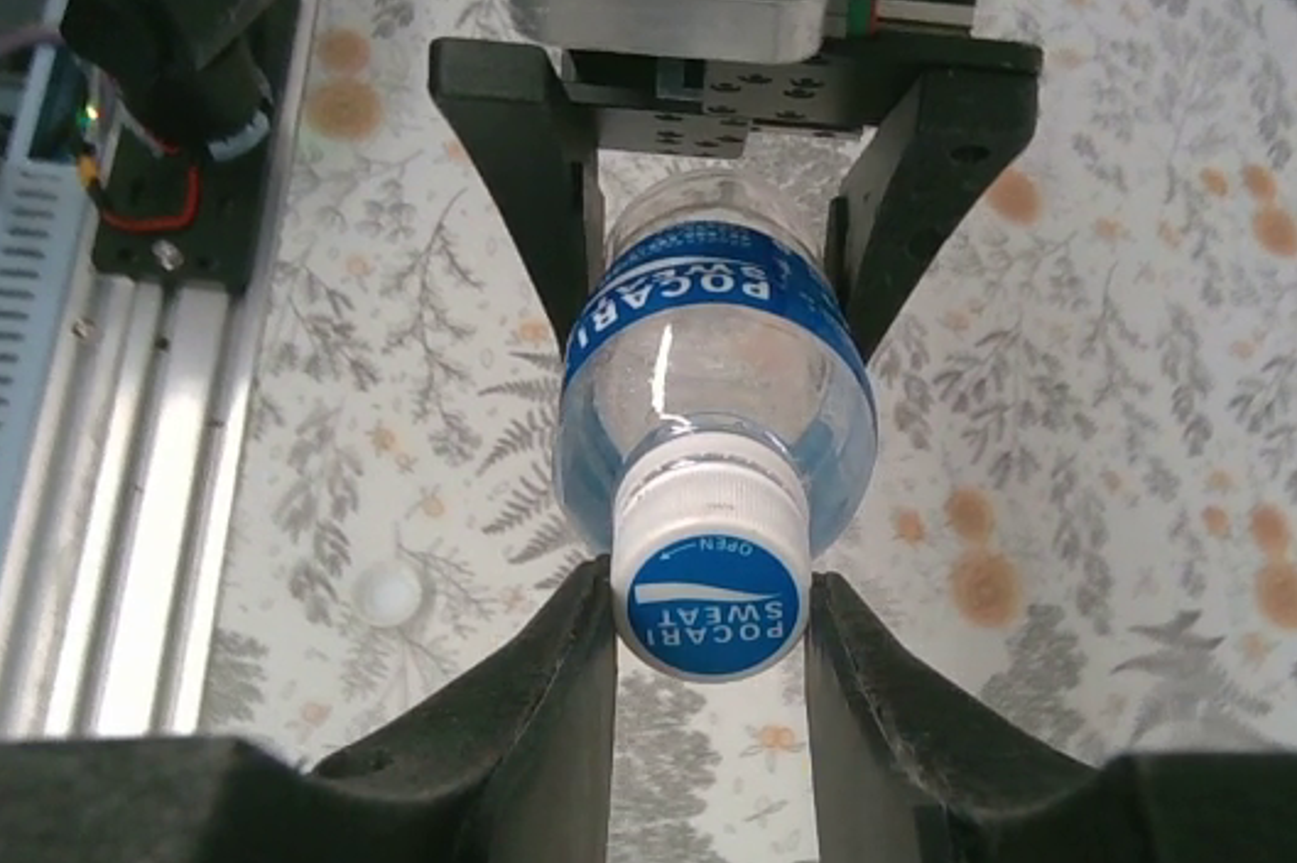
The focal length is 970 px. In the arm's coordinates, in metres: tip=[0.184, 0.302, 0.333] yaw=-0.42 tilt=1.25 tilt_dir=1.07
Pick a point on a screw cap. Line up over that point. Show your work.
Screw cap: pixel (709, 577)
Where the gripper would land: (716, 590)
Gap right in the picture ≈ -0.005 m
Gap up in the picture ≈ -0.002 m
Picture right, in the arm's axes = (cos(yaw), sin(yaw)) = (cos(-0.42), sin(-0.42)) = (0.913, -0.408)
Picture up, in the arm's axes = (-sin(yaw), cos(yaw)) = (0.408, 0.913)
Move = gap right * picture right + gap up * picture up = -0.005 * (0.913, -0.408) + (-0.002) * (0.408, 0.913) = (-0.005, 0.000) m
Goal = tip + move = (0.184, 0.302) + (-0.005, 0.000) = (0.179, 0.302) m
Distance to move = sqrt((-0.005)^2 + 0.000^2) = 0.005 m
Already lined up (within 0.02 m)? 0.005 < 0.02, so yes
